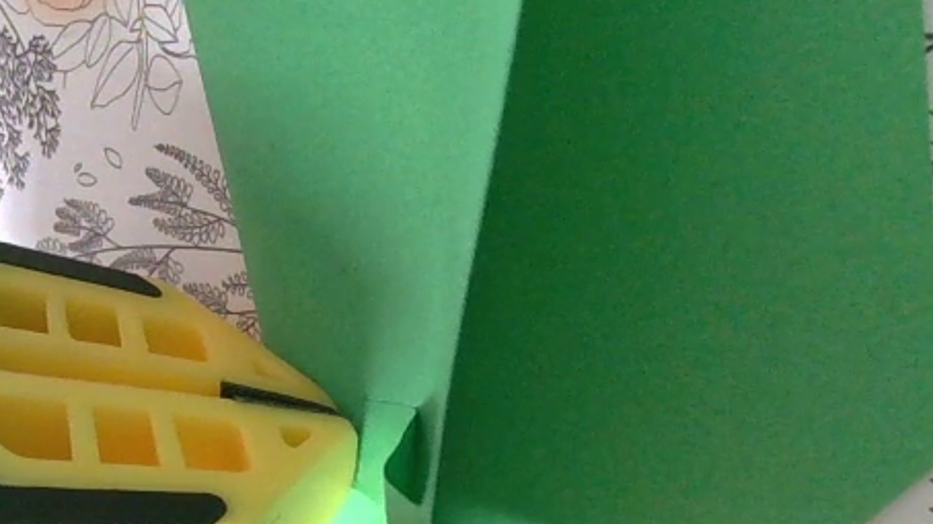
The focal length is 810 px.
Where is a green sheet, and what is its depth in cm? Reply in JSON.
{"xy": [693, 391], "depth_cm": 9.4}
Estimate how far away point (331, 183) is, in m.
0.121
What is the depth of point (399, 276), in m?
0.118
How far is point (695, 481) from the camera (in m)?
0.097
